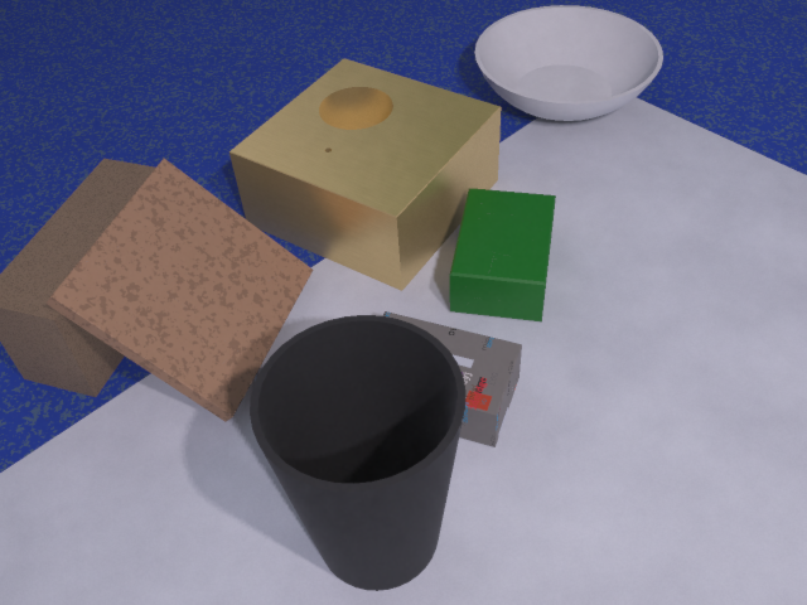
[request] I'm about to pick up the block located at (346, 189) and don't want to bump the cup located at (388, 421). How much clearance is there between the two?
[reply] 12 cm.
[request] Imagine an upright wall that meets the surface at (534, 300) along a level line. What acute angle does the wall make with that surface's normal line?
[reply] 90 degrees.
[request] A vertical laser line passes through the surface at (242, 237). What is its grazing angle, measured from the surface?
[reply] 50 degrees.
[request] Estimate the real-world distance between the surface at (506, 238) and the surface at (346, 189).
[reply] 9 cm.
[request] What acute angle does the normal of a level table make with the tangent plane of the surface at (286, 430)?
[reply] 7 degrees.
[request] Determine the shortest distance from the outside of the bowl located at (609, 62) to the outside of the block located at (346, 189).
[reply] 4 cm.
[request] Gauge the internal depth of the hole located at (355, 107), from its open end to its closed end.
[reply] 3 cm.
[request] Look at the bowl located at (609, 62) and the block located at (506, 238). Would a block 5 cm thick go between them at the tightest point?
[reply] Yes.
